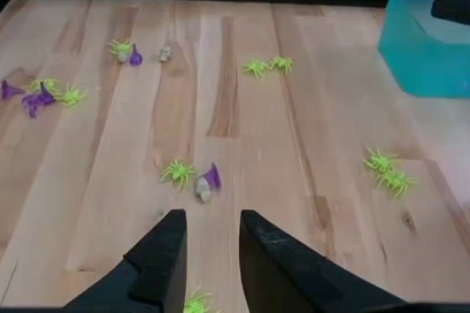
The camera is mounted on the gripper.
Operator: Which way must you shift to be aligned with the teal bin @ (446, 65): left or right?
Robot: right
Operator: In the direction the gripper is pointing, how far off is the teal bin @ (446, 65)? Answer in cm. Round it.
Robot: 28
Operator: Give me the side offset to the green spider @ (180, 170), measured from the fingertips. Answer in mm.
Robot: 15 to the left
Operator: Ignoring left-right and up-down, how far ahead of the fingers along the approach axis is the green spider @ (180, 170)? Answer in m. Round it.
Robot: 0.20
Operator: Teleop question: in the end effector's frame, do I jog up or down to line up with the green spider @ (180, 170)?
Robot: down
